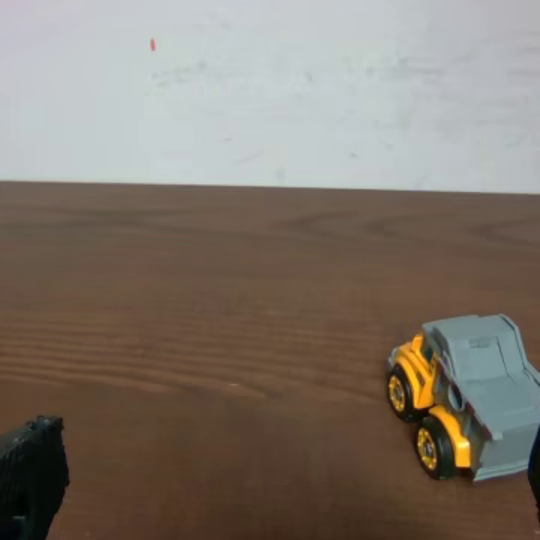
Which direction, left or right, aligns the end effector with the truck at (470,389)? Right!
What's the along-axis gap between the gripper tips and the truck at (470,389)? Close to 0.124 meters.
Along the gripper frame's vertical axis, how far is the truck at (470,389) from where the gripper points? Go 0.090 meters down.
